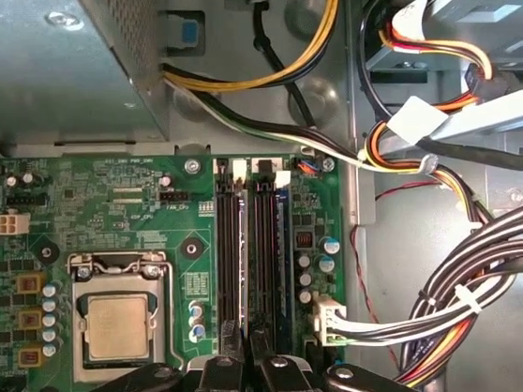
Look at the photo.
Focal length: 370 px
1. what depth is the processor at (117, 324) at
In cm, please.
I'd estimate 18.8 centimeters.
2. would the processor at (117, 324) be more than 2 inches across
No
